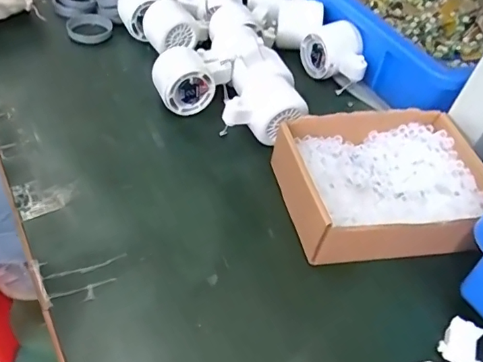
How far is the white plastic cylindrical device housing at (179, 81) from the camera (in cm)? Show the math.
Edge pixels: (166, 50), (199, 112)
Actual size ≈ 7.8 cm
Apparent size = √((199 − 166)² + (112 − 50)²) = 70 px
Focal length ≈ 470 px
Depth = focal length × actual size / apparent size = 470 × 7.8 / 70 = 52.4 cm
